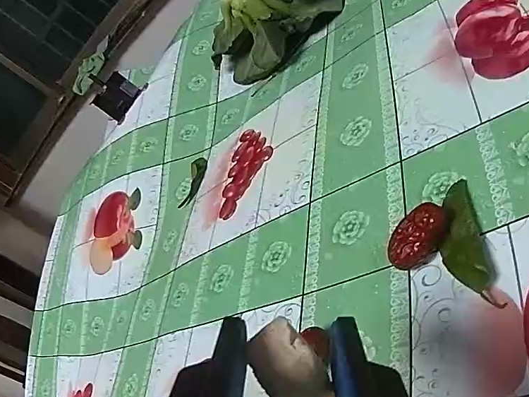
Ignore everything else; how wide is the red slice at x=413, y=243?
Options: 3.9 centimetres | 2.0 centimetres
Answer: 2.0 centimetres
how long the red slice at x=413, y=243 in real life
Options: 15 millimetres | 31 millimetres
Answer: 31 millimetres
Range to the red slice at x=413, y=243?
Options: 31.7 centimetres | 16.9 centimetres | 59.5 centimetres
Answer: 16.9 centimetres
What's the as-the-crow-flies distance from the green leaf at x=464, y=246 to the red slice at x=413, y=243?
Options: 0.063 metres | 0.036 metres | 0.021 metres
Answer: 0.021 metres
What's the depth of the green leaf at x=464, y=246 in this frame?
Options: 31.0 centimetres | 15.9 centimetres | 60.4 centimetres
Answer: 15.9 centimetres
